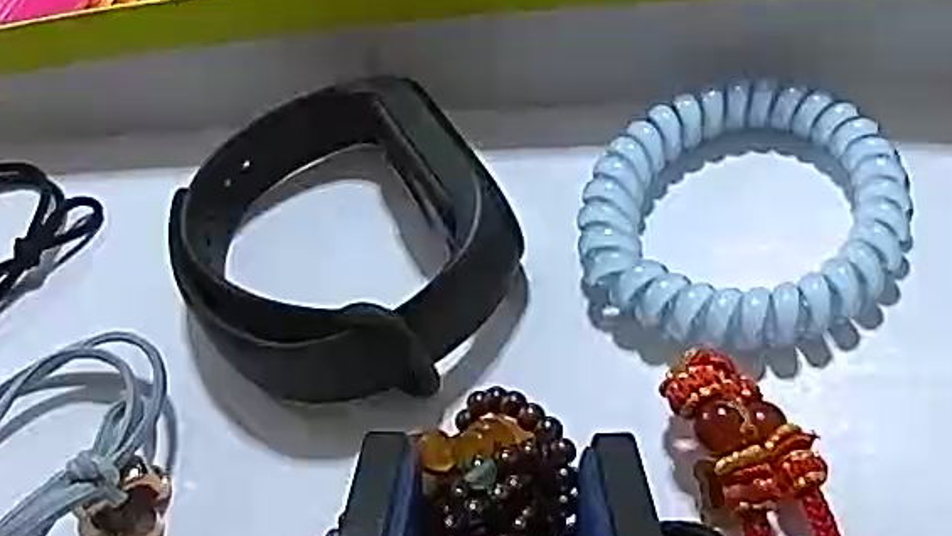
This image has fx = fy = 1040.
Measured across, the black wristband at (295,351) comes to 50 millimeters.
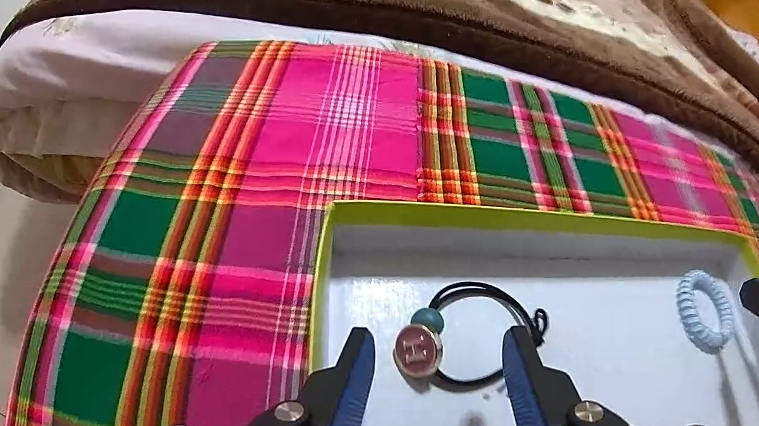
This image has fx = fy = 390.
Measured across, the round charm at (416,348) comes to 19 millimeters.
